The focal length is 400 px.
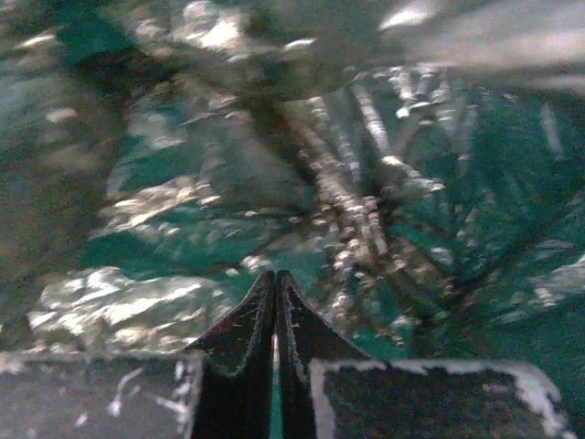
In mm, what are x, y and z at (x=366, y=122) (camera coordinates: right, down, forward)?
(21, -28, 113)

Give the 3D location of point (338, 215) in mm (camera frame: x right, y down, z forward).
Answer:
(14, -1, 119)

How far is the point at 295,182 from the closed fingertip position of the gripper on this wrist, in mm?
44

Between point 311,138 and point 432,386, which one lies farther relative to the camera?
point 311,138

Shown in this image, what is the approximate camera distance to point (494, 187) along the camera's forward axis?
0.365ft

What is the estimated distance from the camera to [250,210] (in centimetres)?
11.9

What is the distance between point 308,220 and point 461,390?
0.09 meters

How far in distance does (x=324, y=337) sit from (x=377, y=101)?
0.07 meters

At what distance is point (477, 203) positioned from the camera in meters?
0.11

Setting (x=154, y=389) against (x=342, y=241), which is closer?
(x=154, y=389)

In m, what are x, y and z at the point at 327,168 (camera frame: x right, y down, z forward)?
(0.010, -0.015, 0.118)

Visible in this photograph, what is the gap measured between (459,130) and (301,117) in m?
0.04

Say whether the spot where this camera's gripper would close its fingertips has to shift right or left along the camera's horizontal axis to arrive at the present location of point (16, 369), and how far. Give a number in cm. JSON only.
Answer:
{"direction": "left", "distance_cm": 1.7}

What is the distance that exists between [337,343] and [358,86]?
7.1 centimetres

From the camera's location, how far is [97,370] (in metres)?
0.03

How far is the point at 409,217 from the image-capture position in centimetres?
11.6

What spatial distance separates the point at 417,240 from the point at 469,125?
0.114ft

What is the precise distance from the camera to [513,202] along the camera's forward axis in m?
0.11

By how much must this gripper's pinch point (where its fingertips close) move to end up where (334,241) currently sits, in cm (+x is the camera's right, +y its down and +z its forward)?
(1.9, -1.5, -3.1)

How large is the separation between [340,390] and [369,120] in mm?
94

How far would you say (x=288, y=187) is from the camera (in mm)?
119

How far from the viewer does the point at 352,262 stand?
0.12 meters

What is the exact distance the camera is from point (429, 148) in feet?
0.37

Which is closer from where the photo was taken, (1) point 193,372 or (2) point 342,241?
(1) point 193,372
